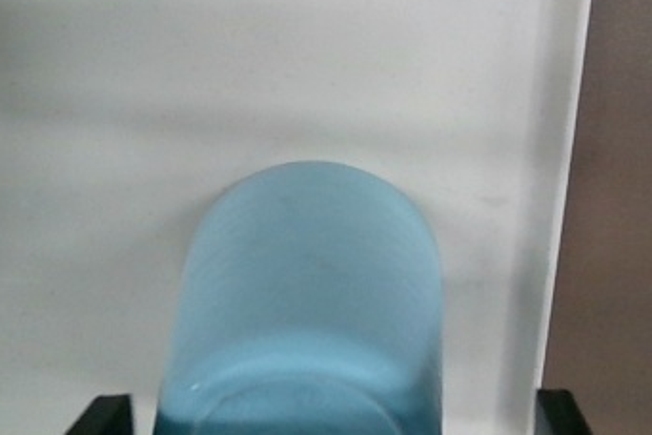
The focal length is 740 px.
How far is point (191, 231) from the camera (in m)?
0.212
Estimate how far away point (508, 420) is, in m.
0.235
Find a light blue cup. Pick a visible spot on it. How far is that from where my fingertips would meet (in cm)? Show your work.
Where the fingertips would meet: at (337, 411), depth ≈ 16.4 cm
Light blue cup: at (298, 414), depth ≈ 13.4 cm
Ahead = object depth - fingertip depth = 13.4 - 16.4 = -3.0 cm
Right of the fingertips ≈ -0.5 cm
Down from the fingertips ≈ -1.1 cm
Total distance = sqrt(ahead^2 + right^2 + down^2) = sqrt((-3.0)^2 + (-0.5)^2 + (-1.1)^2) = 3.2 cm
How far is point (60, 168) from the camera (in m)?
0.205
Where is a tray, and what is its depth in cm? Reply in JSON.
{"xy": [92, 4], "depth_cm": 19.5}
